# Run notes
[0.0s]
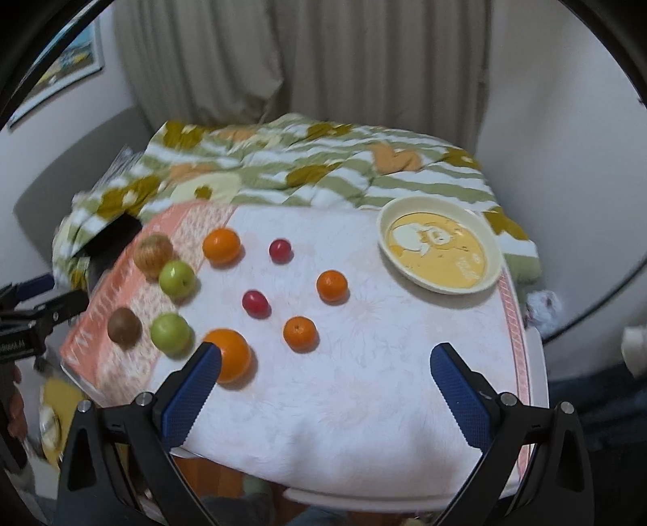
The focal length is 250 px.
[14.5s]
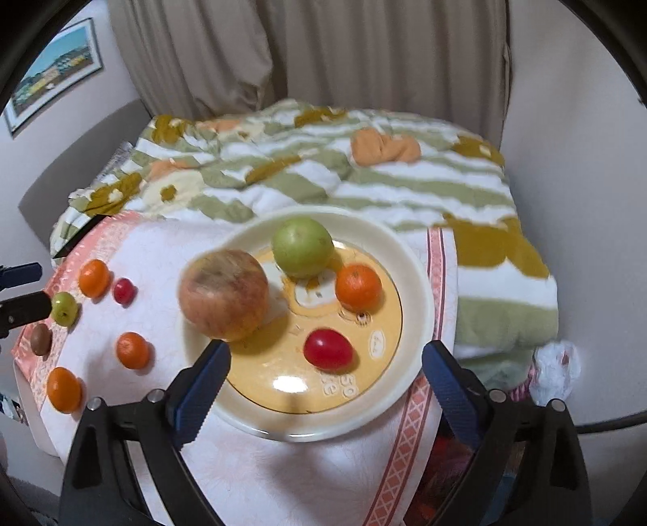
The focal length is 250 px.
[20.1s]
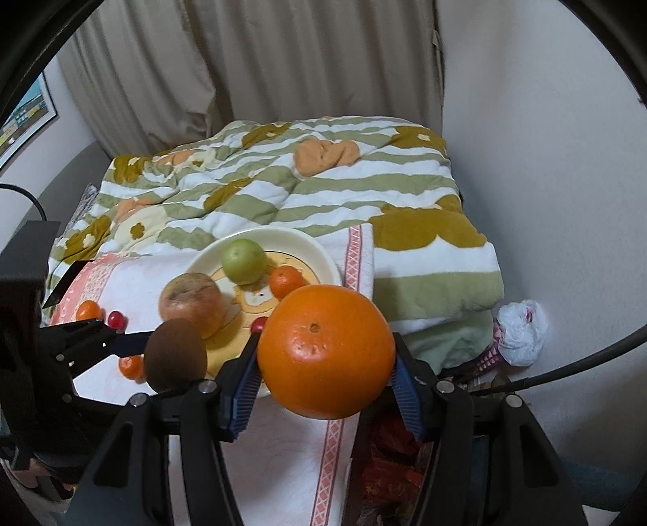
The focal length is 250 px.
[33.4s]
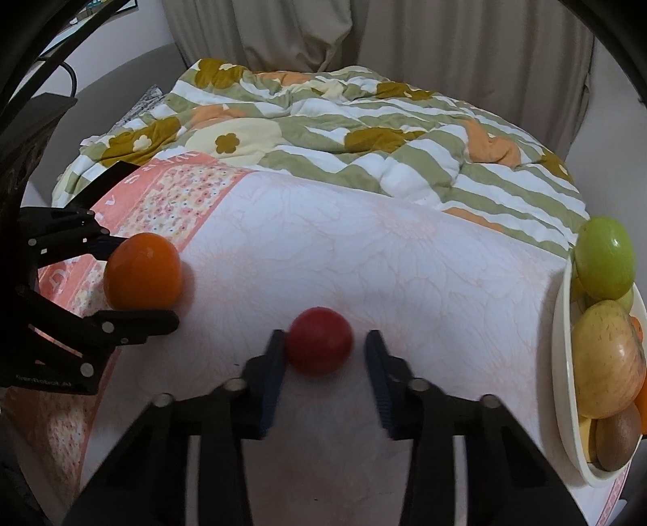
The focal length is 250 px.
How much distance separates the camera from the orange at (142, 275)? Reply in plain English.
Estimated at 4.4 inches.
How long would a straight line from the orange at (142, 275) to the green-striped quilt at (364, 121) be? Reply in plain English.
My estimate is 27.2 inches.
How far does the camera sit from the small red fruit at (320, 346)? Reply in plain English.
4.1 inches.
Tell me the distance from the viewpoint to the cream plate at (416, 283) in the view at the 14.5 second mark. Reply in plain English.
7.1 inches from the camera.
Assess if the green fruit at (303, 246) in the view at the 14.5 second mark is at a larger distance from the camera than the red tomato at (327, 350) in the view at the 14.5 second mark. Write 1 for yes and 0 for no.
1
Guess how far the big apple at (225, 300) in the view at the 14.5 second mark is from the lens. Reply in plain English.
It's roughly 5.9 inches from the lens.
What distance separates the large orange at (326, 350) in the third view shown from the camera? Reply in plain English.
3.2 inches or so.
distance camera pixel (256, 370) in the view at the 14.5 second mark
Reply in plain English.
Looks like 7.0 inches.
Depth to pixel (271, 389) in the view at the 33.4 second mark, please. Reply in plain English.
Maybe 3.3 inches.
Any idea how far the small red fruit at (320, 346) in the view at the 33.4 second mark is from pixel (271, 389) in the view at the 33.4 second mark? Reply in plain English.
I'd say 1.2 inches.
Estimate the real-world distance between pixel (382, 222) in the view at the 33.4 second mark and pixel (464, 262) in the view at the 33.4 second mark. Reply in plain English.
Looks like 2.5 inches.
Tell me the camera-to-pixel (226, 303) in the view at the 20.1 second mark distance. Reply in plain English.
About 10.7 inches.
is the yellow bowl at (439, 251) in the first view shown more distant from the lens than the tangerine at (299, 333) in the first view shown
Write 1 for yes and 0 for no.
1
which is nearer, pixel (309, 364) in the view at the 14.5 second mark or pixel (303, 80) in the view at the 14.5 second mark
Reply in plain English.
Pixel (309, 364) in the view at the 14.5 second mark, I think.
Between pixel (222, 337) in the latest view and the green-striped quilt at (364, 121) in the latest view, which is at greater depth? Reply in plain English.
The green-striped quilt at (364, 121) in the latest view, it's more distant.
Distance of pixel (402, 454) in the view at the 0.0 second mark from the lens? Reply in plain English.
Roughly 7.6 inches.
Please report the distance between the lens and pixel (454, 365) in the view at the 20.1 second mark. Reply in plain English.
Roughly 21.1 inches.
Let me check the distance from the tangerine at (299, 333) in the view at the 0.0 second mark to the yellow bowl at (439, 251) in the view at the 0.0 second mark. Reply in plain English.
Straight line: 9.4 inches.
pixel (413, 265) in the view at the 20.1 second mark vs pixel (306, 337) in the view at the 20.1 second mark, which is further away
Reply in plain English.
Probably pixel (413, 265) in the view at the 20.1 second mark.
